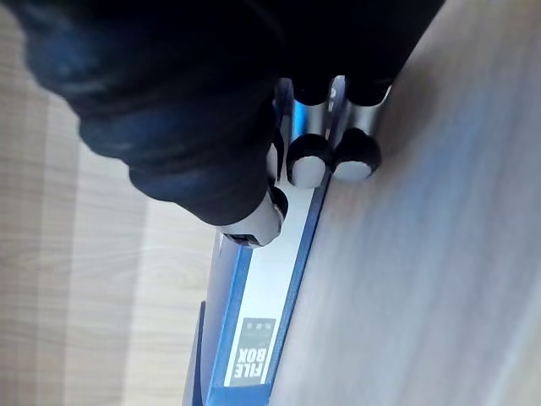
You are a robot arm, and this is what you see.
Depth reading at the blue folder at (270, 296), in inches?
Approx. 7.0 in.
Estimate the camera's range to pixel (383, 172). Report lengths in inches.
Approx. 5.1 in.
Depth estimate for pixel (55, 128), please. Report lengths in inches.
Approx. 12.5 in.
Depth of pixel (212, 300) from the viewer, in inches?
Approx. 8.7 in.
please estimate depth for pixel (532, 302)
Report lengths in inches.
Approx. 2.7 in.
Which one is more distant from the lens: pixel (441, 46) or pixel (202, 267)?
Pixel (202, 267).
